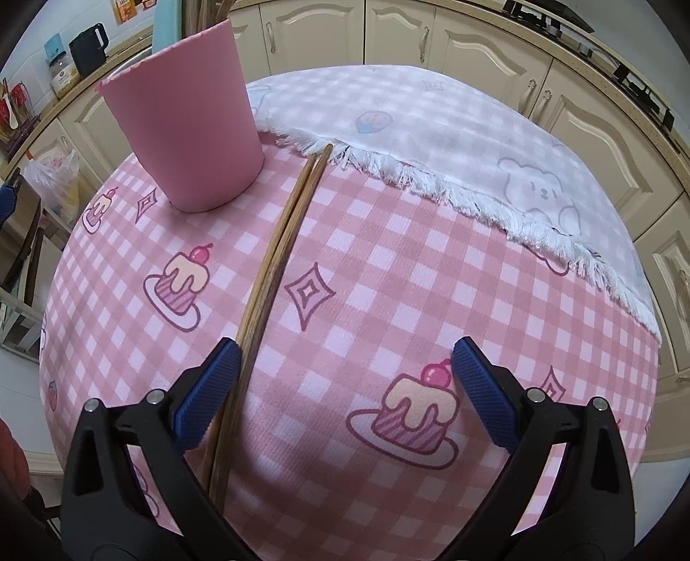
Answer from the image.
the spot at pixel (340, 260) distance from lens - 14.0 centimeters
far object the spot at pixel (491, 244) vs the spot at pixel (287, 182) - the spot at pixel (287, 182)
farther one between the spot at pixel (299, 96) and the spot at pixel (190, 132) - the spot at pixel (299, 96)
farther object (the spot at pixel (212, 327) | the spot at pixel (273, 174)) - the spot at pixel (273, 174)
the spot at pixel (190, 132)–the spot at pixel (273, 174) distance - 7.0 centimeters
